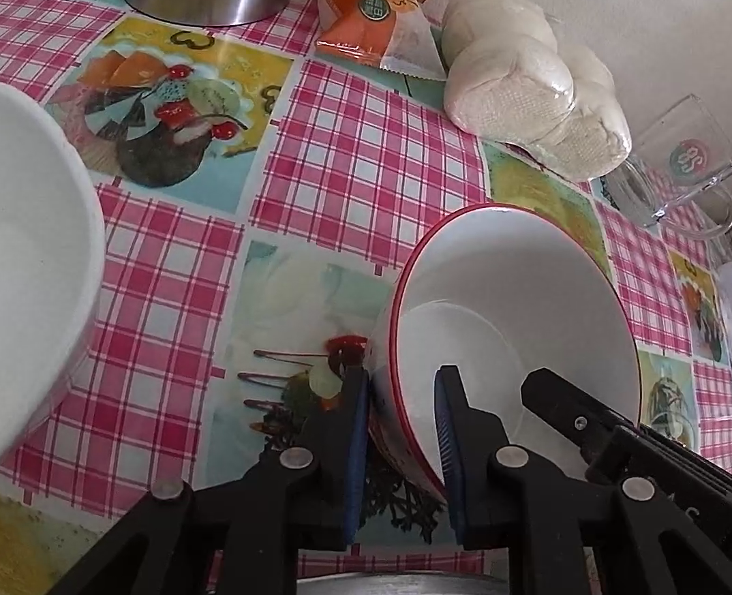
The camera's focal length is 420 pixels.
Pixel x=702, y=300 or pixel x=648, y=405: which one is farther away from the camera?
Pixel x=702, y=300.
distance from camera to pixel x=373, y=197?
20.0 cm.
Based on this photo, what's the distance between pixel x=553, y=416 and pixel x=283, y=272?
12.5 cm.
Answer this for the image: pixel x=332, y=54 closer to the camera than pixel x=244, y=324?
Nope.
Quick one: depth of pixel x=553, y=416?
15.2 cm.
